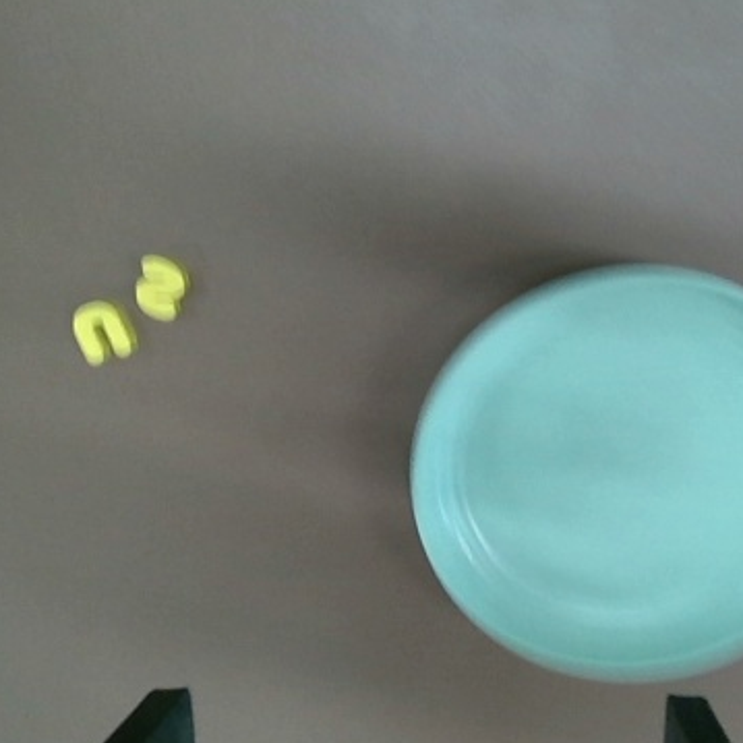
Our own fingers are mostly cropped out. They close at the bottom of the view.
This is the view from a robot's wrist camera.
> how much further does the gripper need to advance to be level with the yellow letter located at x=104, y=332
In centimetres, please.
About 21.6 cm.
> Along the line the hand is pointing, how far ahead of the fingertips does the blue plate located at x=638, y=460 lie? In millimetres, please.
About 213 mm.
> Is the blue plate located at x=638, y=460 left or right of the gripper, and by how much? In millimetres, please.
Right by 82 mm.
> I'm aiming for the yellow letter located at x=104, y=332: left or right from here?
Left.
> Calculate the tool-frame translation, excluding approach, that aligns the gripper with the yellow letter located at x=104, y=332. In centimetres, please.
Left by 16.5 cm, up by 7.8 cm.
